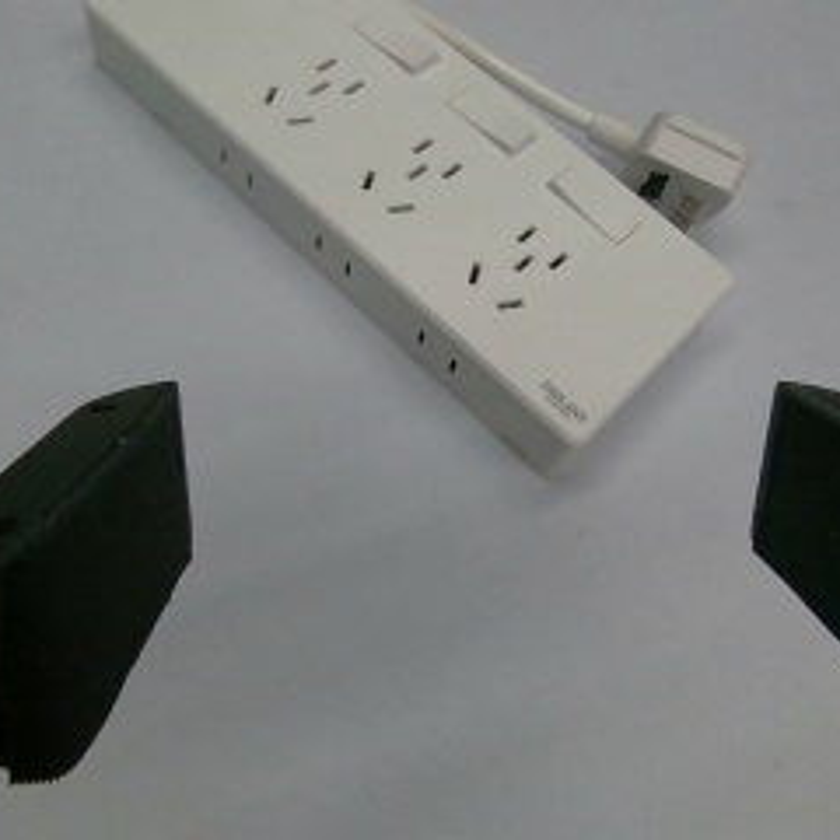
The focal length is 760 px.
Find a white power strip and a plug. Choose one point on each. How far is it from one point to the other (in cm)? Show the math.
White power strip: at (477, 236), depth ≈ 22.9 cm
Plug: at (687, 162), depth ≈ 24.8 cm
Gap across the image ≈ 7.6 cm
Depth gap = 24.8 - 22.9 = 1.9 cm
Straight-line distance = √(gap across the image² + depth gap²) = √(7.6² + 1.9²) = 7.8 cm
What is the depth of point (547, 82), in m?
0.300
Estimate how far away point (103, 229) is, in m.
0.238
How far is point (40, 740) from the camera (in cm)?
7.1
